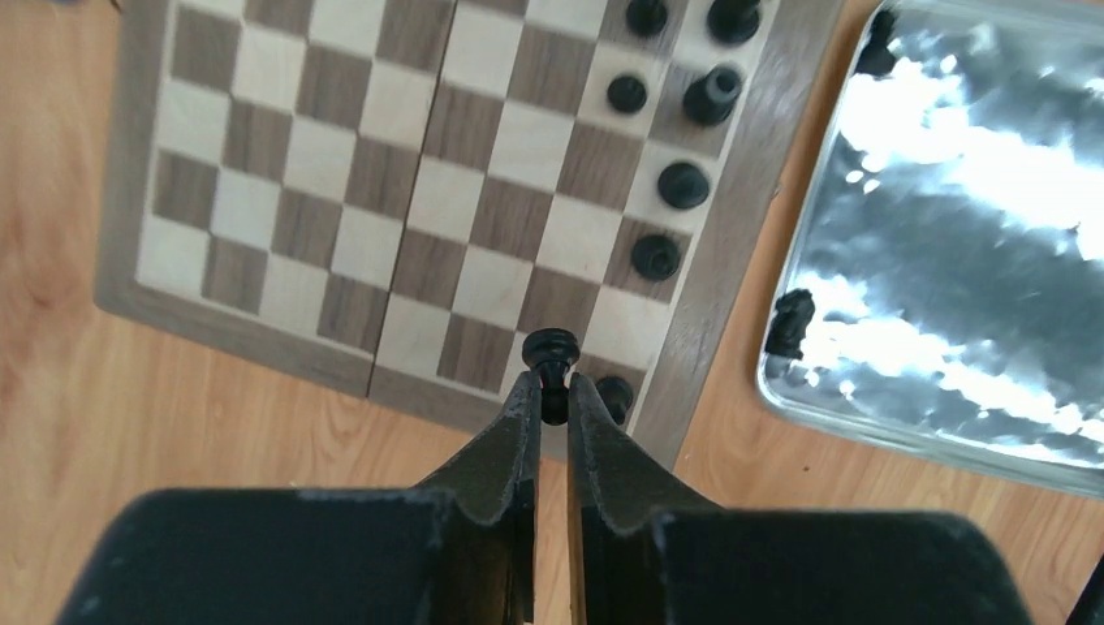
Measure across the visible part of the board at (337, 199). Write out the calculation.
Real size ≈ 29.0 cm
Edges: (107, 188), (757, 221)
Size in pixels = √((757 − 107)² + (221 − 188)²) = 651 px
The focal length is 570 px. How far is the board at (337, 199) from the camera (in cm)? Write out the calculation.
Depth = focal length × real size ÷ size in pixels = 570 × 29.0 ÷ 651 = 25.4 cm
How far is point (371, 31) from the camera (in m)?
0.228
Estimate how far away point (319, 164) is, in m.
0.242
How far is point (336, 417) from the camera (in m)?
0.294
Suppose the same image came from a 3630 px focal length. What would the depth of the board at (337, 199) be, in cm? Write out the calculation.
Depth = focal length × real size ÷ size in pixels = 3630 × 29.0 ÷ 651 = 161.7 cm
